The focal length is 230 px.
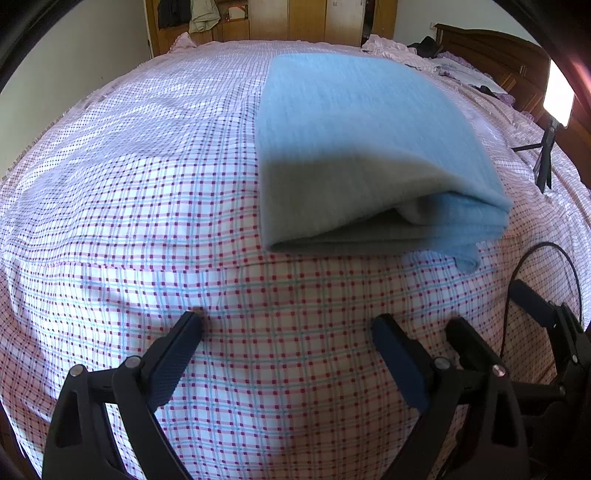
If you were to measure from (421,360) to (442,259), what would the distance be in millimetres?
84

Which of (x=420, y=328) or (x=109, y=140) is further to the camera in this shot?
(x=109, y=140)

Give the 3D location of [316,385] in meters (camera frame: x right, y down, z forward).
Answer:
(0.015, 0.069, 0.101)

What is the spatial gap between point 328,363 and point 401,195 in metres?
0.09

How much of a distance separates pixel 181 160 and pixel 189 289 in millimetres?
88

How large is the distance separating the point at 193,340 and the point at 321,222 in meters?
0.09

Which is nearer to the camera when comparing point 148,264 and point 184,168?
point 148,264

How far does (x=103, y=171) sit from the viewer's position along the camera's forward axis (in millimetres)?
135

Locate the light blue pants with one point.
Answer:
(362,147)

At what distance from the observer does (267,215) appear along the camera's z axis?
11.0 centimetres

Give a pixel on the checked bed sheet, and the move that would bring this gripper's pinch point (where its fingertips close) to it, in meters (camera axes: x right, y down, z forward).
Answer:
(130, 185), offset (-0.107, -0.080, -0.007)

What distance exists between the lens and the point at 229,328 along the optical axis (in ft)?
0.36

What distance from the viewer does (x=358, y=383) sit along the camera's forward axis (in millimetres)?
102

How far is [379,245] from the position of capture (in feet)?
0.37

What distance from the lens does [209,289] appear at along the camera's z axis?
0.11 metres

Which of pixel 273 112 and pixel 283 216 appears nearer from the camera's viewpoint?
pixel 283 216

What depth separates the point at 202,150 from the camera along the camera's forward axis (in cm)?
14.3

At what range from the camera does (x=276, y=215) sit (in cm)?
10.9

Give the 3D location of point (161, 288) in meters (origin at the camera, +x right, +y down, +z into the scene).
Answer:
(-0.068, 0.020, 0.109)
